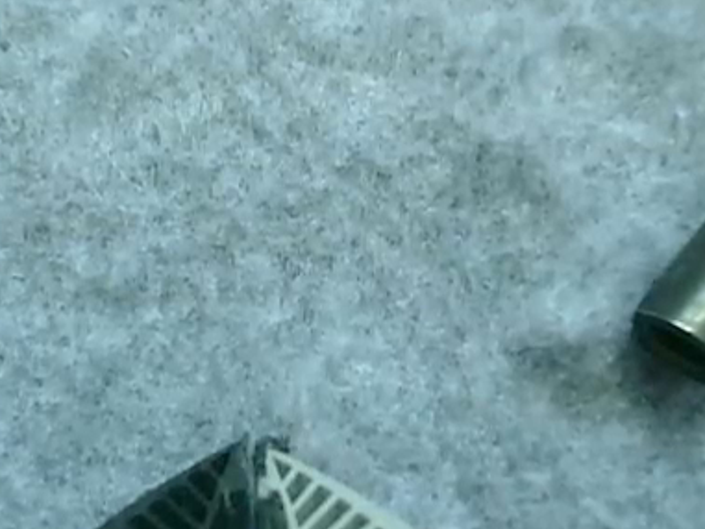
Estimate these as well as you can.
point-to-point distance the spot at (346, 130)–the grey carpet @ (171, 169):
3cm
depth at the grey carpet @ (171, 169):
14cm
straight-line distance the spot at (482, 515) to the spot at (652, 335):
4cm
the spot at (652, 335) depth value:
13cm
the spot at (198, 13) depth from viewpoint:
15cm
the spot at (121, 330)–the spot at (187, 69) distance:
5cm
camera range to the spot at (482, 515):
13cm
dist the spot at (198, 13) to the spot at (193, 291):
5cm
